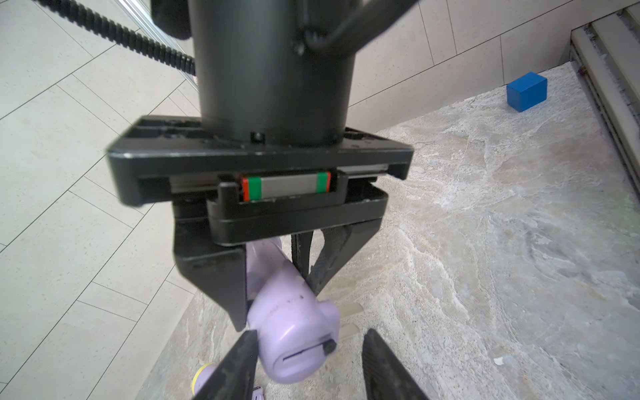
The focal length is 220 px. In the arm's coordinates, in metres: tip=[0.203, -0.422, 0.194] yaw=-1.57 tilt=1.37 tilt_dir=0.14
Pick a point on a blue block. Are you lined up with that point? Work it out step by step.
Blue block: at (527, 89)
Spot straight below the gripper: (316, 339)
Error right in the picture: about 0.243 m
Error up in the picture: about 0.276 m
Picture right, in the arm's axes = (cos(yaw), sin(yaw)) = (cos(-1.57), sin(-1.57)) = (0.001, -1.000)
Picture up, in the arm's axes = (-sin(yaw), cos(yaw)) = (1.000, 0.001)
Move = error right * picture right + error up * picture up = 0.243 * (0.001, -1.000) + 0.276 * (1.000, 0.001) = (0.276, -0.243) m
Target = tip + move = (0.203, -0.422) + (0.276, -0.243) = (0.479, -0.665) m
Length of the move = sqrt(0.276^2 + (-0.243)^2) = 0.368 m
Lined up (within 0.02 m)? 0.368 >= 0.02, so no
